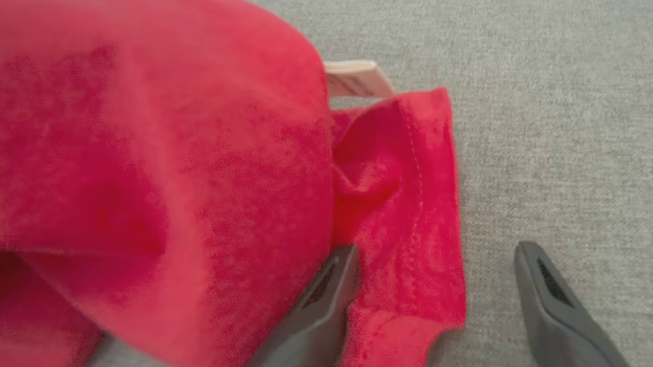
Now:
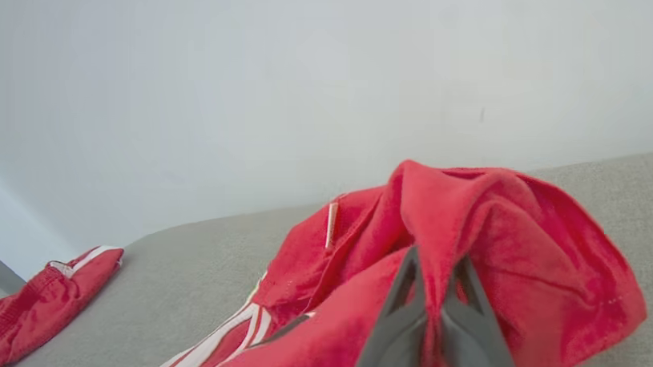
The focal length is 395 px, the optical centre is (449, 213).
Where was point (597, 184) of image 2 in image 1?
out of view
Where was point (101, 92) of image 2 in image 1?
out of view
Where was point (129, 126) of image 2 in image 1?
out of view
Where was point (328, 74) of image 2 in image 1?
out of view
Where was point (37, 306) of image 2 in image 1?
out of view
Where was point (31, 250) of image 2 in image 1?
out of view
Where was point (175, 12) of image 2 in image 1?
out of view
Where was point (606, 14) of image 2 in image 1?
out of view
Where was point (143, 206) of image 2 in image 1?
out of view
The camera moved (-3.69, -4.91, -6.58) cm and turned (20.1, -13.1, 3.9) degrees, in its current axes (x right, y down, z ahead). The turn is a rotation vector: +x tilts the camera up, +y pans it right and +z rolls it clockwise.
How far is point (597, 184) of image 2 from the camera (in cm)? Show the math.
Same point in image 1: out of view, so can't triangulate
Depth by eye ≈ 31.7 cm
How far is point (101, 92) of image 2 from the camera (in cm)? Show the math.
Same point in image 1: out of view, so can't triangulate
Depth by eye ≈ 63.9 cm
